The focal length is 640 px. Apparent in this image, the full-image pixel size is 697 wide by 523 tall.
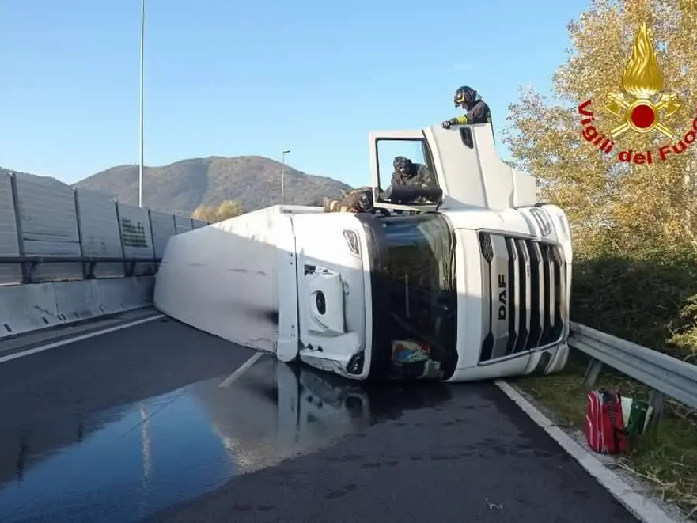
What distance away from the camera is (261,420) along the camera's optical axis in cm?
557

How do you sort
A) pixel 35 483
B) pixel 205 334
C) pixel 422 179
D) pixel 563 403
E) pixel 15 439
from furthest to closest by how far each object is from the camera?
pixel 205 334, pixel 422 179, pixel 563 403, pixel 15 439, pixel 35 483

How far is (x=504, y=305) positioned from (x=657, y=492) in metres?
3.02

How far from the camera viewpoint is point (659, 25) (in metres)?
13.3

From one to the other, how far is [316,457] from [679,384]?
107 inches

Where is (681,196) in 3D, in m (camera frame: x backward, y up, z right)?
(-11.43, 1.15, 5.89)

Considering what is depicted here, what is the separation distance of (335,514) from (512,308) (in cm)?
380

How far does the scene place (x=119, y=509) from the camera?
11.6 feet

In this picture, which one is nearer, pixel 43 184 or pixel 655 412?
pixel 655 412

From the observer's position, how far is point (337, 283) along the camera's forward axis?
6823 millimetres

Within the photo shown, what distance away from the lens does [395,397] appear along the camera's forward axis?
648cm

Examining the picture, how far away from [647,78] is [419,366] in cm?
849

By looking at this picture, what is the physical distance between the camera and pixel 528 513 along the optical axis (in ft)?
11.6

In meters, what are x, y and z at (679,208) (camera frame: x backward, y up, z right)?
(-11.63, 0.95, 5.96)

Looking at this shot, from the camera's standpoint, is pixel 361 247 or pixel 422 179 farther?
pixel 422 179

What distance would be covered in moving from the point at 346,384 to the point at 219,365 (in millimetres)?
1913

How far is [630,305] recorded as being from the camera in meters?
8.23

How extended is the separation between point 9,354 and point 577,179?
1186 centimetres

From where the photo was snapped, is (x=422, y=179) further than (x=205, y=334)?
No

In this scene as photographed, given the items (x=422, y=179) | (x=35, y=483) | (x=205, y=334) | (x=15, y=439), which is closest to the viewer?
(x=35, y=483)

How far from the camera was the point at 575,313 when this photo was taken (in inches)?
359

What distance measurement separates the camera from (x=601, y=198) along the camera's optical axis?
14.0 m

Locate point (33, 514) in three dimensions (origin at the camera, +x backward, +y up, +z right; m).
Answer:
(-3.46, -1.37, -1.71)
